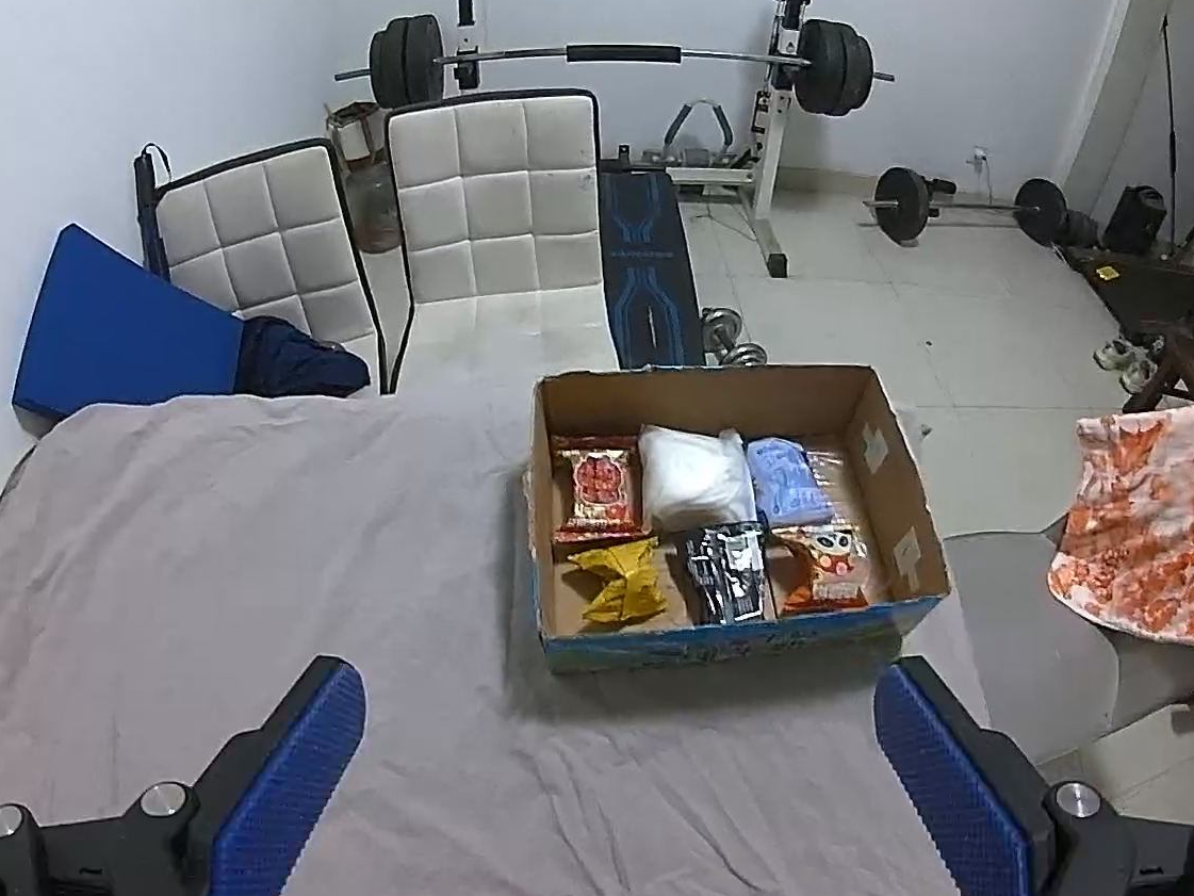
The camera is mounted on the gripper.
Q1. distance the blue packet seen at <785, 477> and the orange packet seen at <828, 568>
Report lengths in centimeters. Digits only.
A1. 10.5

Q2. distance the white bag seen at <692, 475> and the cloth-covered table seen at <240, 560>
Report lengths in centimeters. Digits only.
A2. 46.9

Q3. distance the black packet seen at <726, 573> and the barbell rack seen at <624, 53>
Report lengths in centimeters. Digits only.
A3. 170.5

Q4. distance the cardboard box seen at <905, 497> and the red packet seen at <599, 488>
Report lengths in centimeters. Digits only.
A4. 28.8

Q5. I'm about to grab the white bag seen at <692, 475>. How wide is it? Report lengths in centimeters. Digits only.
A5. 10.3

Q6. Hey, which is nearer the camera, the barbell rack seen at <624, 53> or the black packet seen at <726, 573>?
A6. black packet

